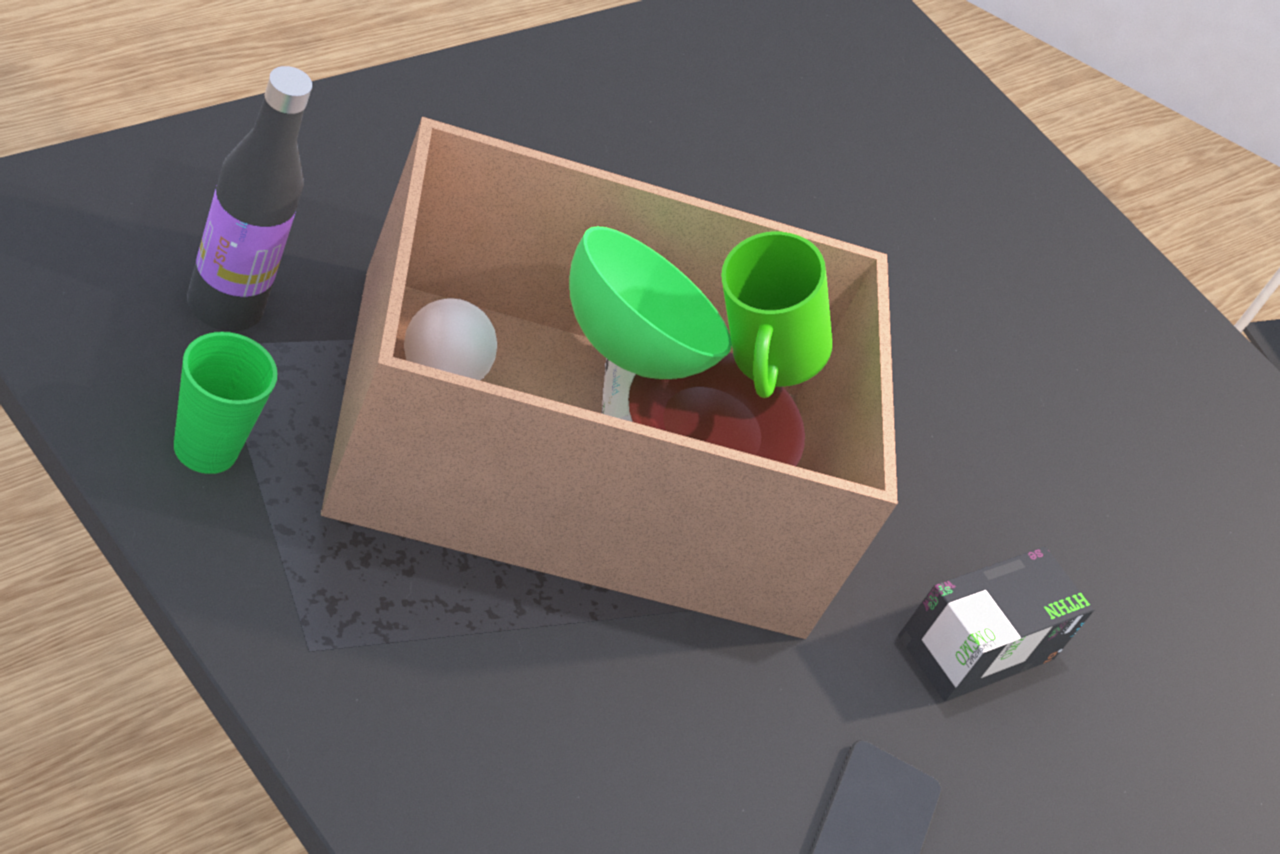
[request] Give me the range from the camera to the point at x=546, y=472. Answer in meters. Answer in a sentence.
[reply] The camera is 1.57 meters from the point at x=546, y=472.
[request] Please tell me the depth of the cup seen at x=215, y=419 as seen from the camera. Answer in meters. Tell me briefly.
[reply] 1.55 meters.
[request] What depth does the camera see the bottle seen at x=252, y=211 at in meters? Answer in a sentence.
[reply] I'd estimate 1.61 meters.
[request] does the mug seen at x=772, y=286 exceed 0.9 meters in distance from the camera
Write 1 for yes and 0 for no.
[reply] 1
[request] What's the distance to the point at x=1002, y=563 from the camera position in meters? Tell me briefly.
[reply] 1.72 meters, roughly.
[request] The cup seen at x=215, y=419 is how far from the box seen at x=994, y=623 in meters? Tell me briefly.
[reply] Looks like 0.60 meters.
